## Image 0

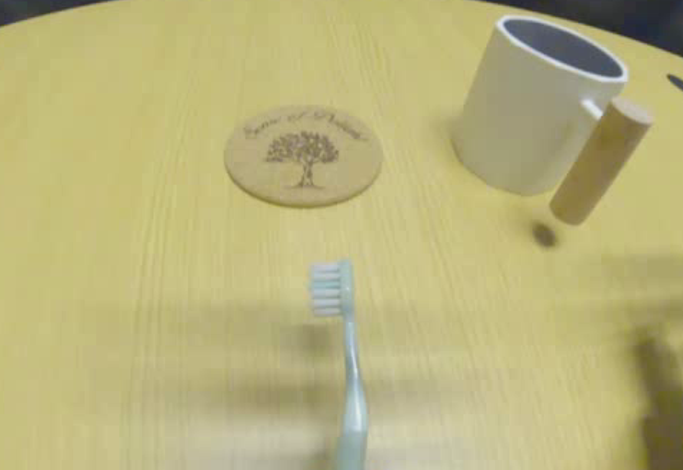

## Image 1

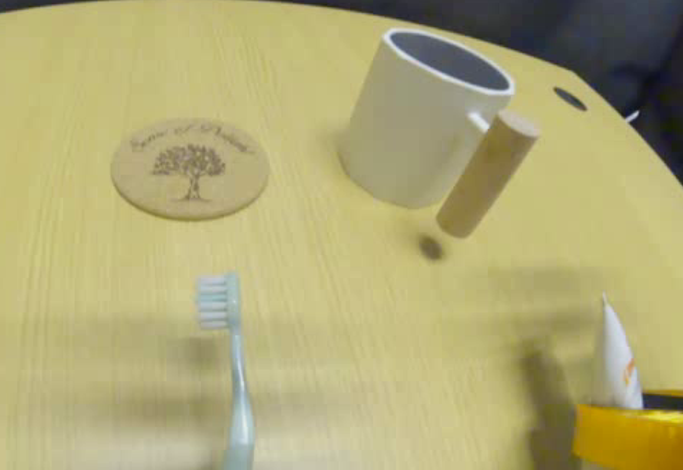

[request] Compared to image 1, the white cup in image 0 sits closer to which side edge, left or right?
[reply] right
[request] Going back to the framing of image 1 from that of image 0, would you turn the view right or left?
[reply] right
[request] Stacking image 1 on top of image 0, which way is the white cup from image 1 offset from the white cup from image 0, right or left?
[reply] left
